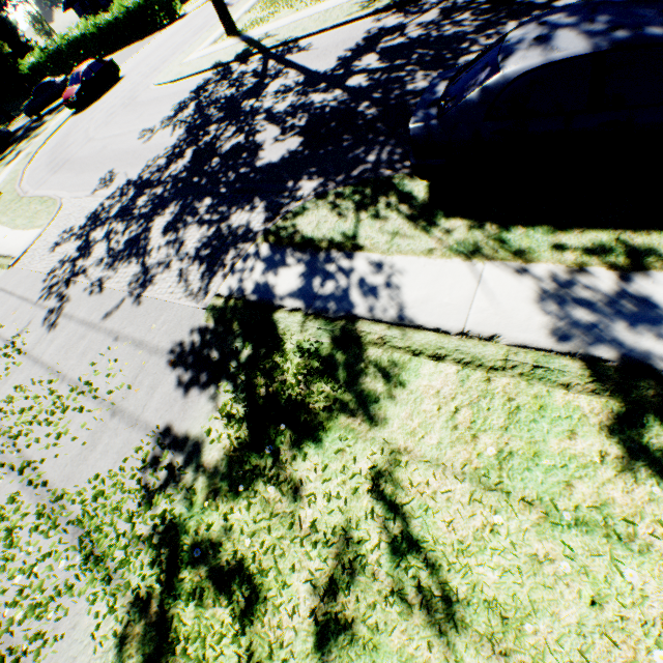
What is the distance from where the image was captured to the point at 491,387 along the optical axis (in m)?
3.53

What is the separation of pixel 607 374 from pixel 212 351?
5.06 m

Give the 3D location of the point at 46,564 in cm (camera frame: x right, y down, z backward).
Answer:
(-376, 307, -437)

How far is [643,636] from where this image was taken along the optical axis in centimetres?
229

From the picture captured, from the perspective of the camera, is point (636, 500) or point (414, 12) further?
point (414, 12)

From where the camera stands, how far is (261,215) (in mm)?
7004

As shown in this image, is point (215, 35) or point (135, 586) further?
point (215, 35)

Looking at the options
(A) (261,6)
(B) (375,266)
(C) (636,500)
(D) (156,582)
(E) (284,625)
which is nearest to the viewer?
(C) (636,500)

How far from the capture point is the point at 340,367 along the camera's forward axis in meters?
4.35

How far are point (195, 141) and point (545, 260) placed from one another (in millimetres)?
11559

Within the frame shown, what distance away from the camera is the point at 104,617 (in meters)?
3.69

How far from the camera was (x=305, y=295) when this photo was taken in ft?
16.9

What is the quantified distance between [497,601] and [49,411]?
7.43 meters

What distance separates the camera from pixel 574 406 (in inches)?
125

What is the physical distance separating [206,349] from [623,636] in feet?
18.0

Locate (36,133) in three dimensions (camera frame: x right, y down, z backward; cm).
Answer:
(-2288, -1540, -2573)

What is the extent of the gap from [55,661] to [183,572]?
171 cm

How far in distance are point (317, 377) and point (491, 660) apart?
2.97m

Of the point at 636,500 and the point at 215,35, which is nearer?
the point at 636,500

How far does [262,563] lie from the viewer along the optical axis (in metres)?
3.42

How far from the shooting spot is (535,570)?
8.73ft

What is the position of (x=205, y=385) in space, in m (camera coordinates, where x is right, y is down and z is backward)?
(-1.91, 0.83, -5.04)

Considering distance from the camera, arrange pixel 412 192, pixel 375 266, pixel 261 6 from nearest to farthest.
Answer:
pixel 375 266, pixel 412 192, pixel 261 6
